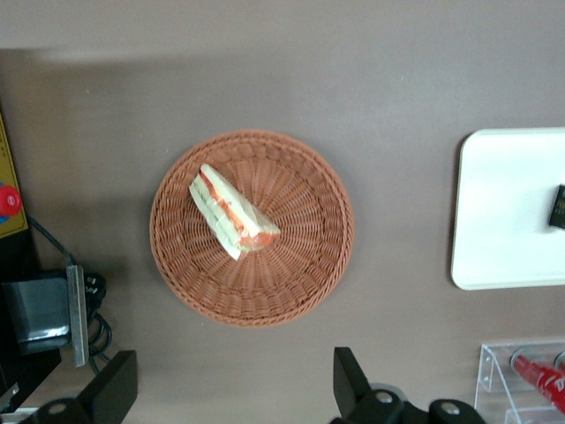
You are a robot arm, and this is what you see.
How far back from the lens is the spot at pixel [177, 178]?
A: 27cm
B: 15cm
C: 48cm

C

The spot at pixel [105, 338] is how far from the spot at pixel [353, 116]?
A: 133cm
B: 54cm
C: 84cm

B

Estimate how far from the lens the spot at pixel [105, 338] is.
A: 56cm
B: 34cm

A

